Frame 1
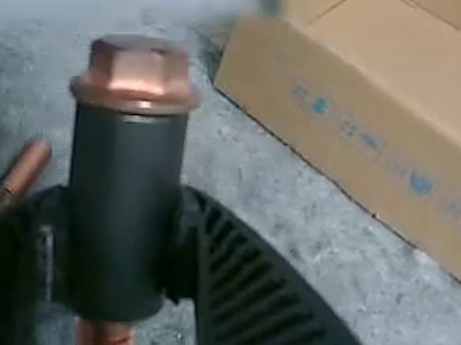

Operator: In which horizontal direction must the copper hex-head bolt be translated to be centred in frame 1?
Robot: right
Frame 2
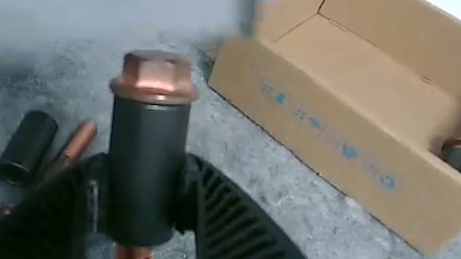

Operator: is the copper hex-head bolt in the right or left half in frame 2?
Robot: left
